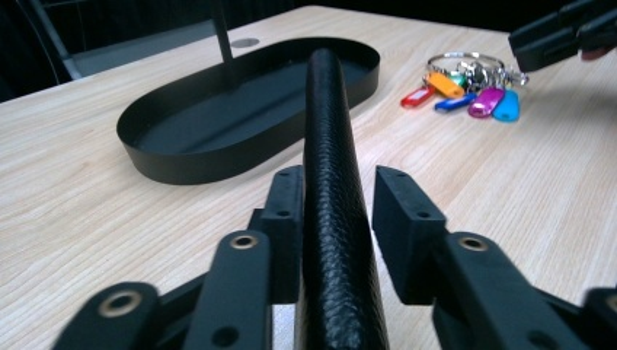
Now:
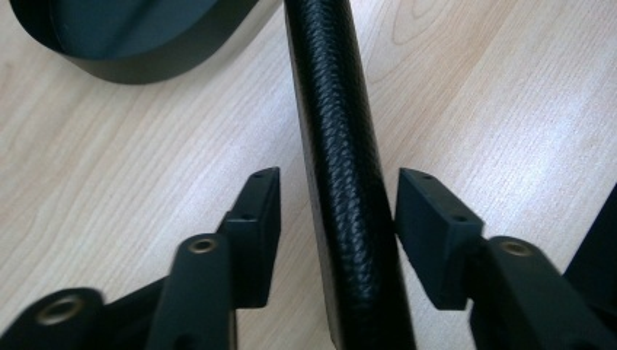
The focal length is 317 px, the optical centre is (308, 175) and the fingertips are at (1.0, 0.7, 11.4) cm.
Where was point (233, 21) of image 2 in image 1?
[266, 152]
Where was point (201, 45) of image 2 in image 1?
[236, 161]
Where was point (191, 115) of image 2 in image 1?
[208, 209]
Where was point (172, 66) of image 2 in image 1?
[208, 172]
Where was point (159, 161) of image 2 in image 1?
[166, 237]
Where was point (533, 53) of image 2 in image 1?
[499, 198]
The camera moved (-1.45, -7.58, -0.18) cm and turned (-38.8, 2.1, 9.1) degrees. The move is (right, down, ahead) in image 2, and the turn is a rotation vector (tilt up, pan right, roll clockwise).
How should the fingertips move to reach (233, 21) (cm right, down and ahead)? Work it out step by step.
Match in image 1: (266, 152)
Lens distortion: small
Without the rotation = (266, 152) rotated by (38.8, -2.1, -9.1) degrees = (211, -107)
Disparity in y = -107 - 21 = -128 px
Pixels from centre = -107 - 175 = -282 px
Depth = (focal length × move down - pixels from centre × move ahead) / disparity = (317 × (-7.58) - (-282) × (-0.18)) / (-128) = (-2402.86 - 50.76) / (-128) = -2453.62 / (-128) = 19.2 cm
Right of the camera = (x - centre x) × depth / focal length = (233 - 308) × 19.2 / 317 = -4.5 cm
Down from the camera = (y - centre y) × depth / focal length = (21 - 175) × 19.2 / 317 = -9.3 cm
From the fingertips = (right, down, depth) - fingertips = (-4.5, -9.3, 19.2) - (1.0, 0.7, 11.4) = (-5.5, -10.0, 7.8) cm
Is that point where the fingertips would close? no
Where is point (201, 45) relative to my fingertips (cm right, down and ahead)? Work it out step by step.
Match in image 1: (236, 161)
Lens distortion: small
Without the rotation = (236, 161) rotated by (38.8, -2.1, -9.1) degrees = (176, -85)
Disparity in y = -85 - 45 = -130 px
Pixels from centre = -85 - 175 = -260 px
Depth = (focal length × move down - pixels from centre × move ahead) / disparity = (317 × (-7.58) - (-260) × (-0.18)) / (-130) = (-2402.86 - 46.8) / (-130) = -2449.66 / (-130) = 18.8 cm
Right of the camera = (x - centre x) × depth / focal length = (201 - 308) × 18.8 / 317 = -6.3 cm
Down from the camera = (y - centre y) × depth / focal length = (45 - 175) × 18.8 / 317 = -7.7 cm
From the fingertips = (right, down, depth) - fingertips = (-6.3, -7.7, 18.8) - (1.0, 0.7, 11.4) = (-7.3, -8.4, 7.4) cm
Is that point where the fingertips would close? no
